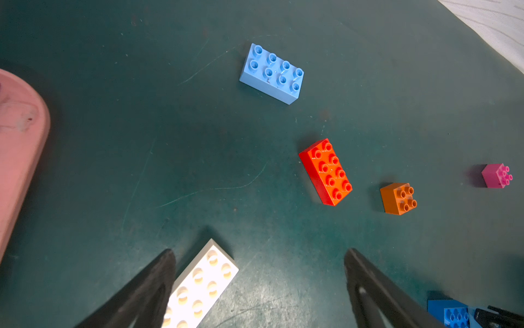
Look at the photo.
Judging by the picture, is the gripper right of the orange block @ (x=399, y=202) or left of it? Answer: left
Going from the orange block @ (x=399, y=202) to the long blue brick @ (x=270, y=74), what are the camera-frame left/right, up/down and forward/back distances? [cm] Count right and down and forward as positive. Answer: [-16.4, -12.9, -4.6]
